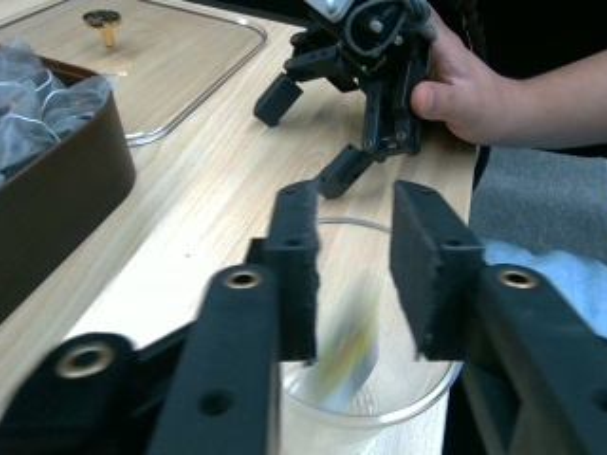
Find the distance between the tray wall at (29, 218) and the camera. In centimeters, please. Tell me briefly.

The range from the camera to the tray wall at (29, 218) is 21 centimeters.

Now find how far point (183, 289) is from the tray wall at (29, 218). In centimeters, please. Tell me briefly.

As the crow flies, the tray wall at (29, 218) to point (183, 289) is 8 centimeters.

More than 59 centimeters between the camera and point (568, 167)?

Yes.

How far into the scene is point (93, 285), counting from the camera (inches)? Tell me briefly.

The camera sees point (93, 285) at a depth of 9 inches.

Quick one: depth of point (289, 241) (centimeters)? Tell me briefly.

Point (289, 241) appears at a camera distance of 9 centimeters.

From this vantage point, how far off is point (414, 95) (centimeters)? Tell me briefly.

In camera coordinates, point (414, 95) has a depth of 25 centimeters.

